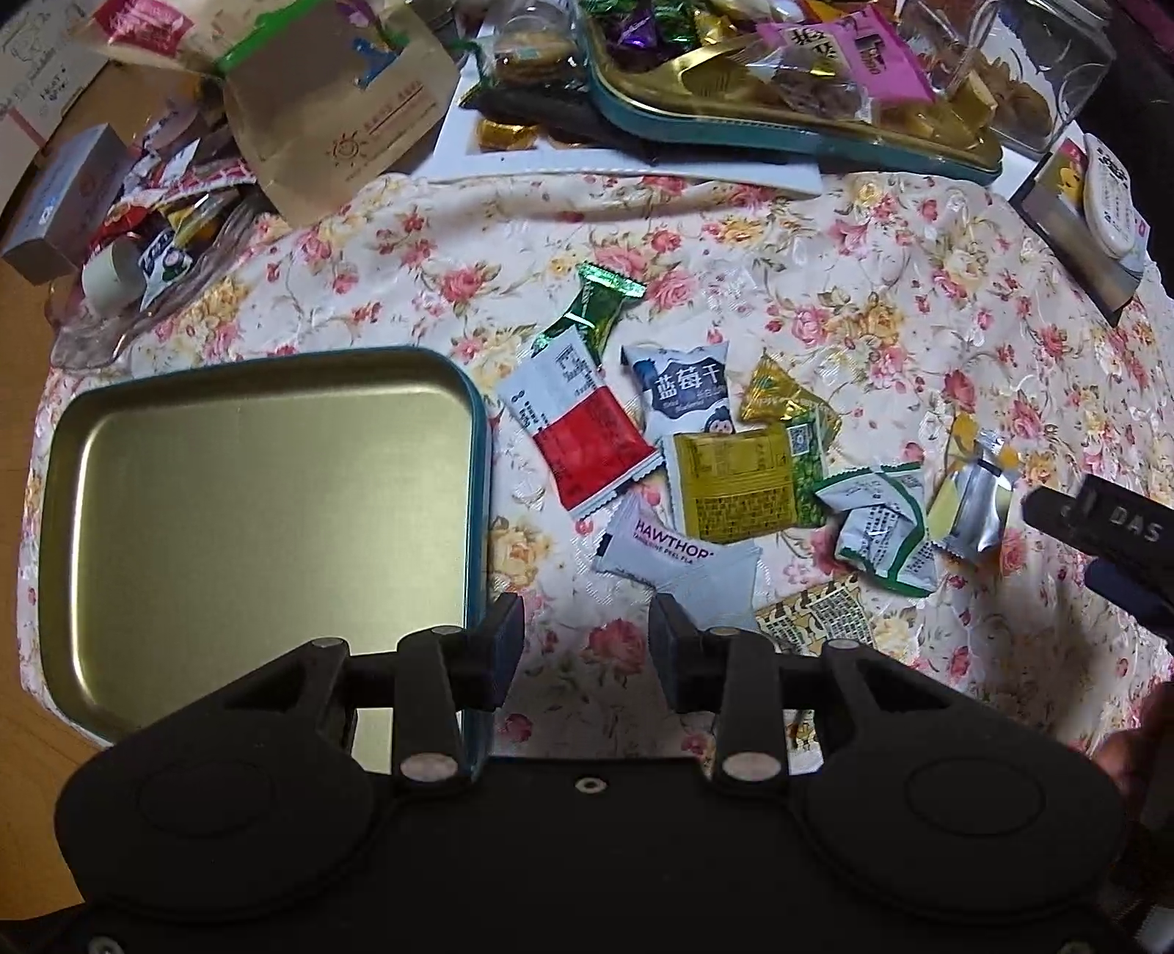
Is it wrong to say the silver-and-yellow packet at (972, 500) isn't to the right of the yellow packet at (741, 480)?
Yes.
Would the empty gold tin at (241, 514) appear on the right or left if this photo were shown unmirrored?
Left.
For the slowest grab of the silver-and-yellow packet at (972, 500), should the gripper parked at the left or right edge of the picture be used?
Left.
